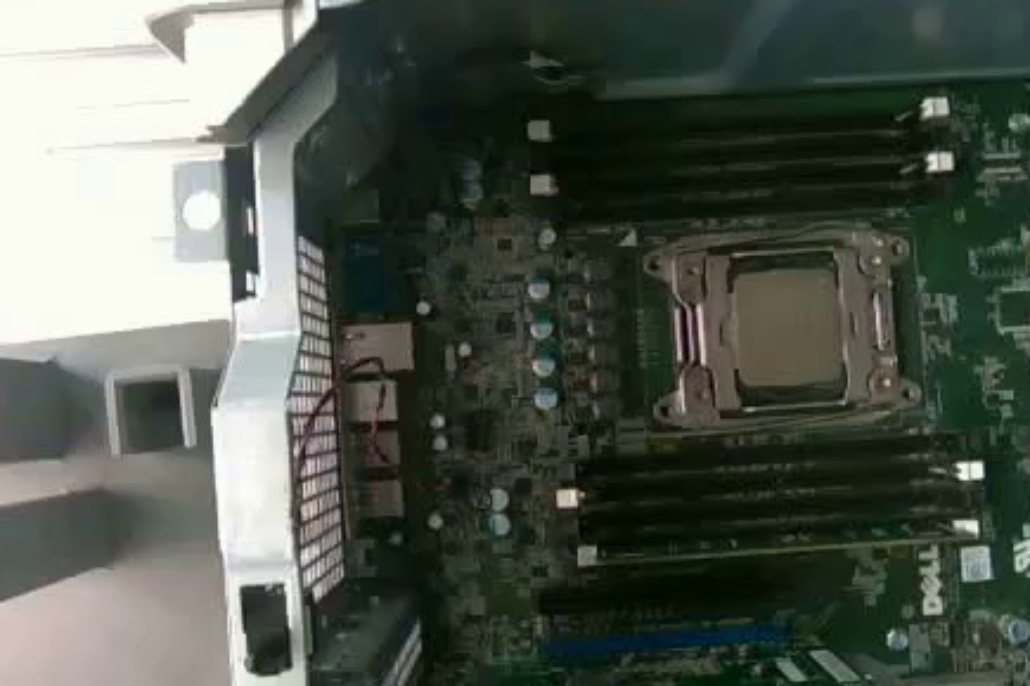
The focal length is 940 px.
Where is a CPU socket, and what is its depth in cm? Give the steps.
Pixel: (782, 313)
Edges: (673, 335), (892, 321)
Span in pixels = sqrt((892 - 673)**2 + (335 - 321)**2) = 219 px
Actual span ~ 8.4 cm
Distance = focal length * actual span / span in pixels = 940 * 8.4 / 219 = 36.1 cm
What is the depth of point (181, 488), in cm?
36.5
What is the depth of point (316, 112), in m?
0.22
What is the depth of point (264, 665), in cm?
20.3
